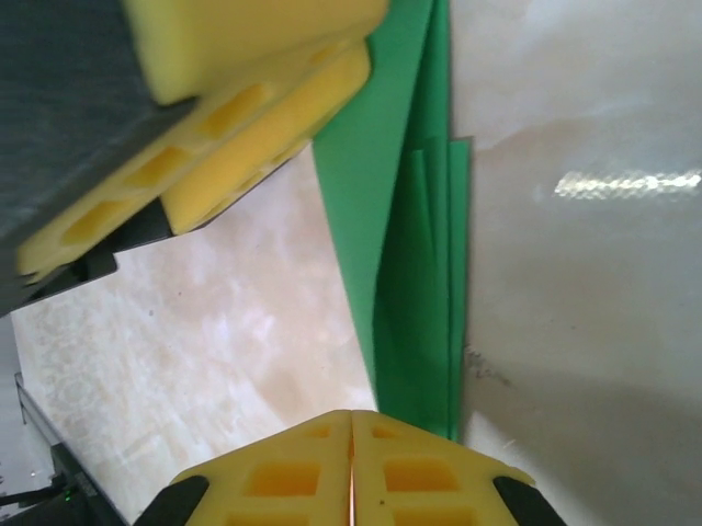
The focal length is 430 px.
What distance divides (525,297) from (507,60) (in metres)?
0.046

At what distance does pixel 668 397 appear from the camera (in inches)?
2.83

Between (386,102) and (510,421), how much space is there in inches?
2.93

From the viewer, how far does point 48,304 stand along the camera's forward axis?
37.0cm

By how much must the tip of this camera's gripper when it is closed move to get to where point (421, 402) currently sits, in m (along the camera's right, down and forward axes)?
(0.017, -0.002, 0.012)

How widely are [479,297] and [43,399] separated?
0.531 m

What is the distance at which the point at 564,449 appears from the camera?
3.36 inches

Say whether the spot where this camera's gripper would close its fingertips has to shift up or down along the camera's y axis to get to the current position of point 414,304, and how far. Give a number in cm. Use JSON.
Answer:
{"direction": "up", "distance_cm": 2.7}

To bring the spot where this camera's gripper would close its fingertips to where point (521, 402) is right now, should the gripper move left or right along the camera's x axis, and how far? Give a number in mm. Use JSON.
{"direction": "right", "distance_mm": 35}

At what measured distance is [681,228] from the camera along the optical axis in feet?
0.221

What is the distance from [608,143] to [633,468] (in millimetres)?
58

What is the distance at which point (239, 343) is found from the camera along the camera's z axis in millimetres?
163

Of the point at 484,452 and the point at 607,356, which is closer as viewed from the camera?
the point at 607,356

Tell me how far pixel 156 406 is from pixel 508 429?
20.3 centimetres

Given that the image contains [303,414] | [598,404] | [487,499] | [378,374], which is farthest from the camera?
[303,414]

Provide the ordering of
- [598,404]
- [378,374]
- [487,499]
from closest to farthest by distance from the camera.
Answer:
1. [487,499]
2. [598,404]
3. [378,374]

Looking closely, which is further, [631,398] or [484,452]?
[484,452]

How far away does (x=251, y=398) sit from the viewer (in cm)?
16.4

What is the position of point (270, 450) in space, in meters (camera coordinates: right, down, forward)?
(-0.013, 0.030, 0.071)

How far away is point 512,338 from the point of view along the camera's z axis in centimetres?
8.9

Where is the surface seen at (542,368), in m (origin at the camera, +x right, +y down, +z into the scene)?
(0.038, 0.020, 0.086)

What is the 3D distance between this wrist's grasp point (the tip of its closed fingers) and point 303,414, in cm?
5.5

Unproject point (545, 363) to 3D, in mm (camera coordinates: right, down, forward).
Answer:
(39, 19, 85)

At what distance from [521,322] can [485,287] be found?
0.40 inches

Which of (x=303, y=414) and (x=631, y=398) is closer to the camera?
(x=631, y=398)

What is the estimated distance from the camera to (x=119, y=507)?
320 millimetres

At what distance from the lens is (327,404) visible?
0.134 metres
